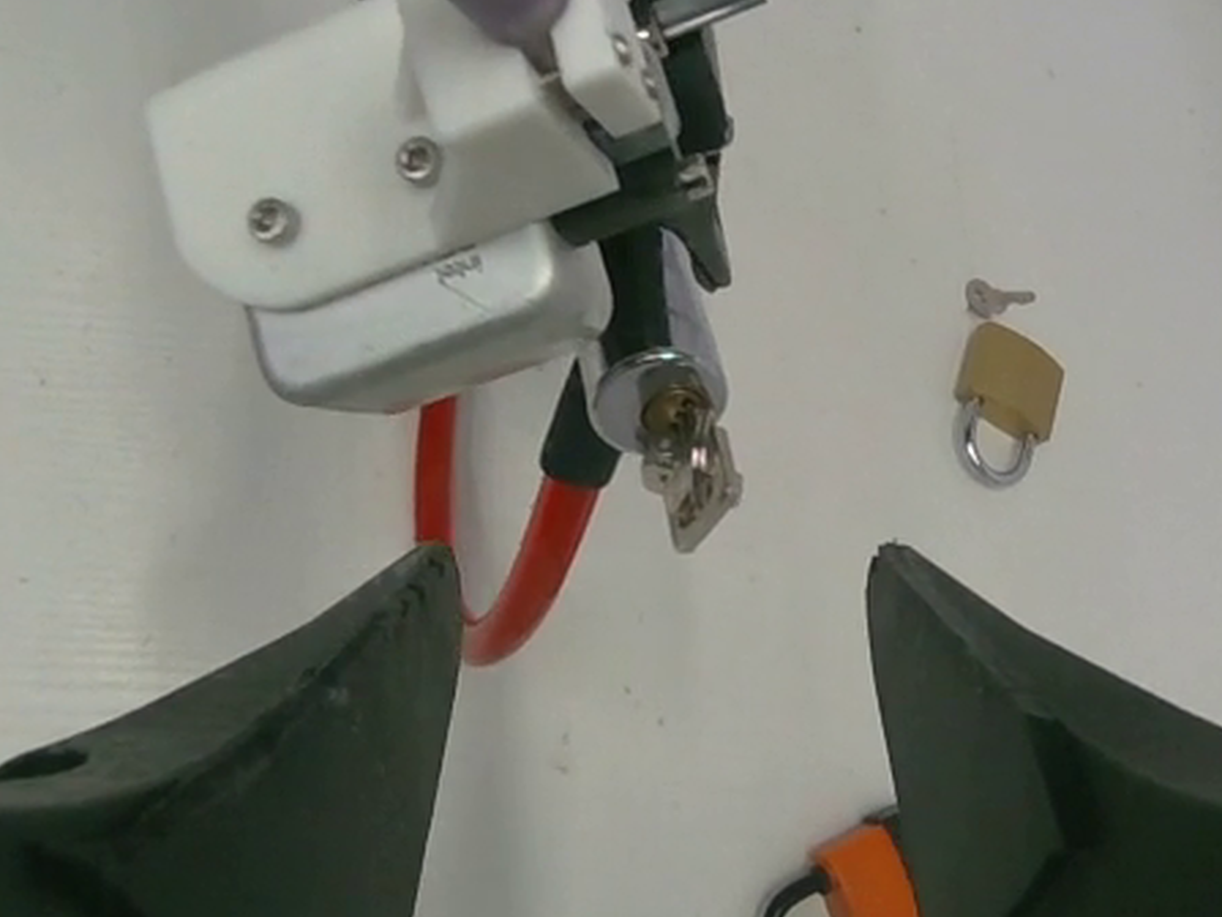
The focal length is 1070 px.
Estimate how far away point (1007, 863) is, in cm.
9.2
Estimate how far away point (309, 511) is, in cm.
34.4
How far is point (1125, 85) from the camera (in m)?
0.61
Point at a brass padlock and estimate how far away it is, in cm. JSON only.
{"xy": [1010, 380], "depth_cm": 47.6}
